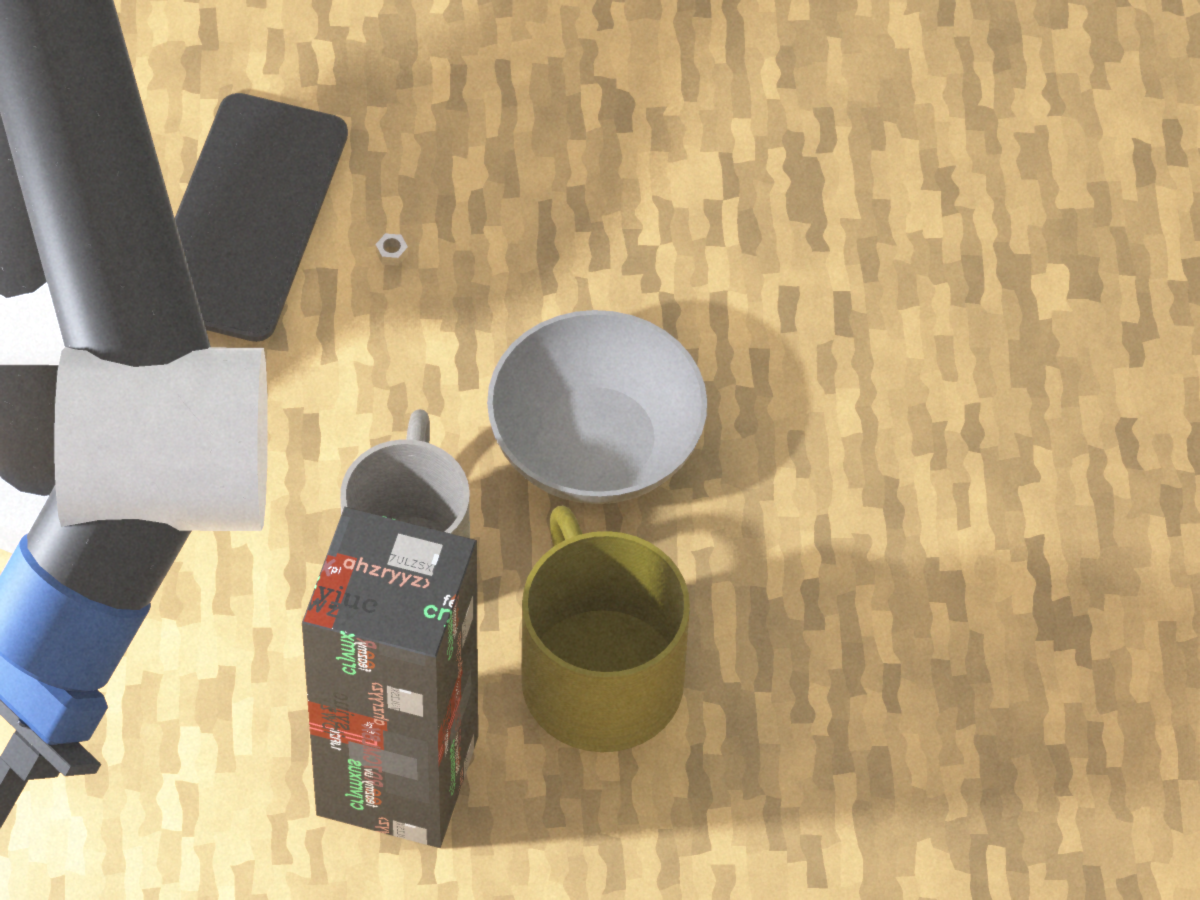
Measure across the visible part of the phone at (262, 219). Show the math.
Physical span ≈ 7.9 cm
Edges: (185, 190), (309, 237)
Span in the image = √((309 - 185)² + (237 - 190)²) = 133 px
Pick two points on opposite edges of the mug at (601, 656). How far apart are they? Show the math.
Physical span ≈ 12.0 cm
Edges: (595, 751), (611, 532)
Span in the image = √((611 - 595)² + (751 - 532)²) = 220 px
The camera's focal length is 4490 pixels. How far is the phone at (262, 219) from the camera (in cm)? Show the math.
Depth = focal length · physical span / span in the image = 4490 · 7.9 / 133 = 266.7 cm
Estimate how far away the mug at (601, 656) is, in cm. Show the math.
Depth = focal length · physical span / span in the image = 4490 · 12.0 / 220 = 244.9 cm
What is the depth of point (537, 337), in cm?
251.4
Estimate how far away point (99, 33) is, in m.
1.963
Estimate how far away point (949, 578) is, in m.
2.478
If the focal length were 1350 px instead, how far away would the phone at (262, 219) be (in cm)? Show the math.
Depth = focal length · physical span / span in the image = 1350 · 7.9 / 133 = 80.2 cm
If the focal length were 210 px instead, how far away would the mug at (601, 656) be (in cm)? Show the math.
Depth = focal length · physical span / span in the image = 210 · 12.0 / 220 = 11.5 cm
